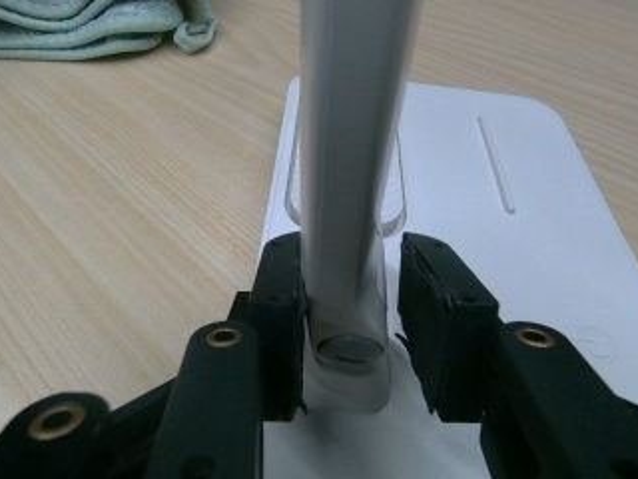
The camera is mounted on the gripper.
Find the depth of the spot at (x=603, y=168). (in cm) 18.9
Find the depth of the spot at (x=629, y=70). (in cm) 24.7
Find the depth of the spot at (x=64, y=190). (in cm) 16.4
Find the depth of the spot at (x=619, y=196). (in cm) 17.8
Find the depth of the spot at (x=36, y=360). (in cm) 12.1
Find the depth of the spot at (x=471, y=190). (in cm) 15.2
